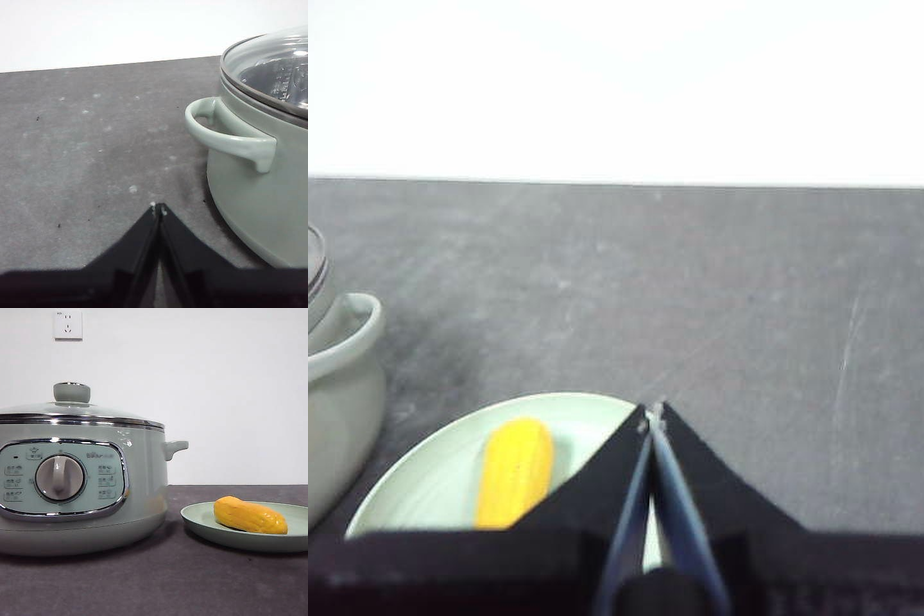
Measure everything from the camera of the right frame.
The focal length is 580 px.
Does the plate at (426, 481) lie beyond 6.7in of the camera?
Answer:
yep
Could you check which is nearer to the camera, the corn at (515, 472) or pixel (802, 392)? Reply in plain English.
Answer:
Out of the corn at (515, 472) and pixel (802, 392), closest to the camera is the corn at (515, 472).
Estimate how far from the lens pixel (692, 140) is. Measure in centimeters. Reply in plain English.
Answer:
From the lens, pixel (692, 140) is about 76.6cm away.
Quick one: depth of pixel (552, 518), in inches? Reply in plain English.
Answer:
The estimated depth of pixel (552, 518) from the camera is 3.2in.
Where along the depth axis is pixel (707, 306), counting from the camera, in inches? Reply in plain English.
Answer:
Looking through the camera, pixel (707, 306) is about 21.0in away.
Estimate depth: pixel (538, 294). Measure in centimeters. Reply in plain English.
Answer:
From the viewpoint of this photo, pixel (538, 294) is 57.8cm away.
